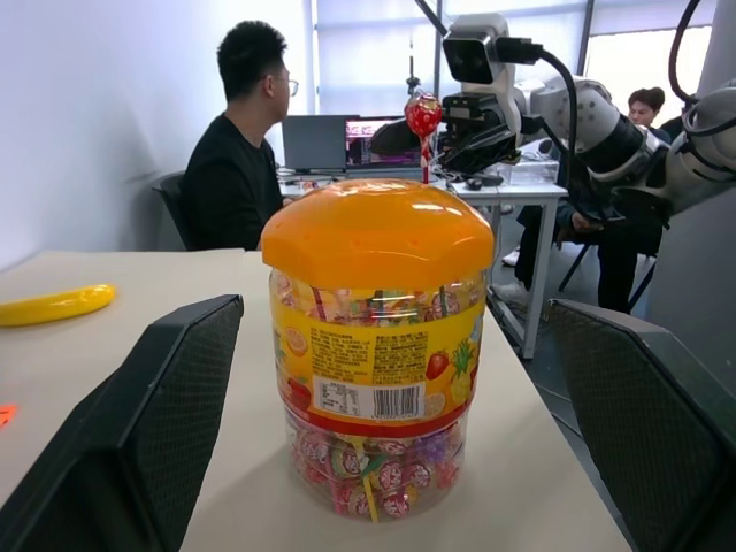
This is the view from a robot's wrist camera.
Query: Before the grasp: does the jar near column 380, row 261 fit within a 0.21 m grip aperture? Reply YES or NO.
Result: YES
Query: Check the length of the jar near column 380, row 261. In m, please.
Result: 0.208 m
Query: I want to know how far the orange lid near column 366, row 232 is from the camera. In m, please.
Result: 0.223 m
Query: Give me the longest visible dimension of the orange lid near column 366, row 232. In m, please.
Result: 0.124 m
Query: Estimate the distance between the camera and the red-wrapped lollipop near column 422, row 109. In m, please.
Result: 0.330 m
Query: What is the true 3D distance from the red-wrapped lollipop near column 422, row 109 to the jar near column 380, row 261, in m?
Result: 0.161 m
